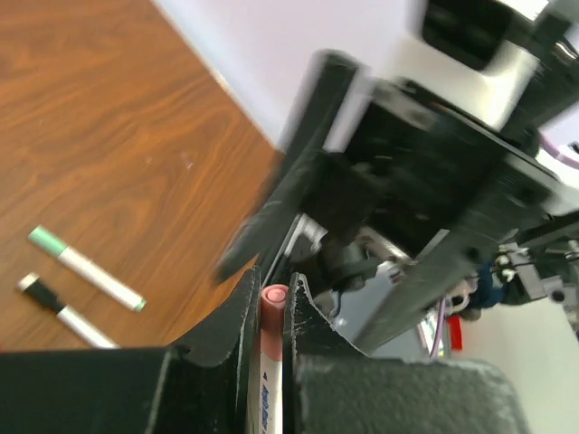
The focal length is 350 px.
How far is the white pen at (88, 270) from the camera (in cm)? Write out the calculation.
Actual size: about 12.3 cm
Edge pixels: (32, 231), (142, 308)
Size in the image = sqrt((142 - 32)^2 + (308 - 231)^2) = 134 px
Distance = focal length * actual size / size in the image = 350 * 12.3 / 134 = 32.1 cm
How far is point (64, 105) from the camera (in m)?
0.401
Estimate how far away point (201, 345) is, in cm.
7.6
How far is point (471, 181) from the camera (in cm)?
14.7
